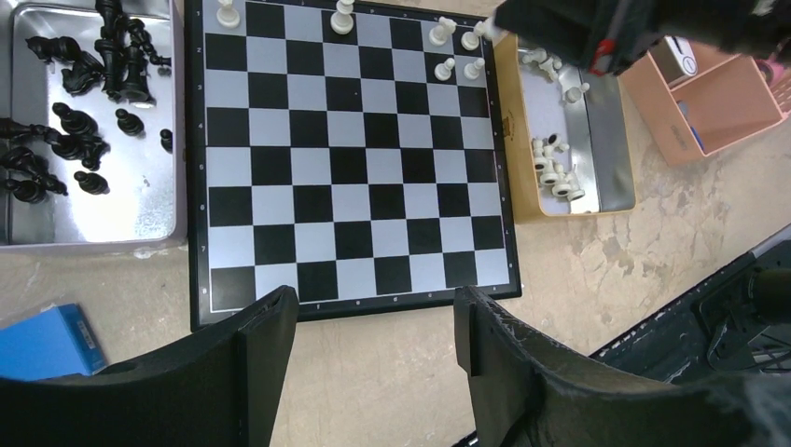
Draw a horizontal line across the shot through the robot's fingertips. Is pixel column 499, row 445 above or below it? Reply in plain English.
In the shot, pixel column 499, row 445 is below the robot's fingertips.
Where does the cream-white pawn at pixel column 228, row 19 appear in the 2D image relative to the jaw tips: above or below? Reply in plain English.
In the 2D image, the cream-white pawn at pixel column 228, row 19 is above the jaw tips.
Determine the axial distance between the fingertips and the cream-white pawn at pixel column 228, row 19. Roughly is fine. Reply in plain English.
The cream-white pawn at pixel column 228, row 19 lies ahead of the gripper tips, along the gripper axis, by 26 cm.
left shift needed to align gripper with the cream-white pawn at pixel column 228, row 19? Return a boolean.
true
